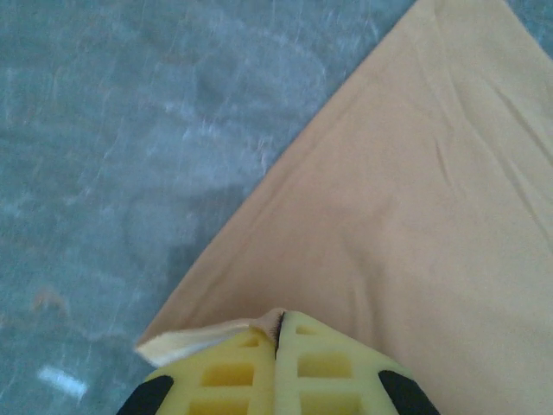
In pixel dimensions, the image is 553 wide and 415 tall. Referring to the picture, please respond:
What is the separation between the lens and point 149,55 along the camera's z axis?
7.37 inches

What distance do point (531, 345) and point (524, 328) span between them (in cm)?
1.3

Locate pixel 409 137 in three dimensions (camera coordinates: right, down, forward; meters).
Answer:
(0.086, -0.045, 0.212)

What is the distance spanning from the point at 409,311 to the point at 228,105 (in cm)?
16.8

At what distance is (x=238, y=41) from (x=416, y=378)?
0.23 meters

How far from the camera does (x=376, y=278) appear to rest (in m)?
0.21

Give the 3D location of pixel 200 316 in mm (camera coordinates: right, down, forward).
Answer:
(-41, 61, 193)

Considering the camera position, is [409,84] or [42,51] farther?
[409,84]

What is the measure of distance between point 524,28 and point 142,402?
0.969 ft

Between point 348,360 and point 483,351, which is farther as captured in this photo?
point 483,351

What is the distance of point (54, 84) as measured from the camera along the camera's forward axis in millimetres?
180

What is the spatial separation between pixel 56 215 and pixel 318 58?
0.17m

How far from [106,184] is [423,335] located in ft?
0.69

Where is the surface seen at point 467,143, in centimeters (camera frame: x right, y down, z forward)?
(12.7, -4.2, 21.8)

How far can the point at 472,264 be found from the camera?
220 millimetres

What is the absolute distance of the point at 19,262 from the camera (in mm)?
177

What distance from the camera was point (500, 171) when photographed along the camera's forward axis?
223mm

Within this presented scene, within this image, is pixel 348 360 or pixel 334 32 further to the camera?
pixel 334 32

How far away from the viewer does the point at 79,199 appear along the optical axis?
0.18 m

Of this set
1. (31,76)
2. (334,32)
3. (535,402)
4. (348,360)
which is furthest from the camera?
(535,402)

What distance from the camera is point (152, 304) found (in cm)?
18.8

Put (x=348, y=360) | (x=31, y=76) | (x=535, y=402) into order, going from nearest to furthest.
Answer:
(x=348, y=360) < (x=31, y=76) < (x=535, y=402)

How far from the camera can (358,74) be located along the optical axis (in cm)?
20.6
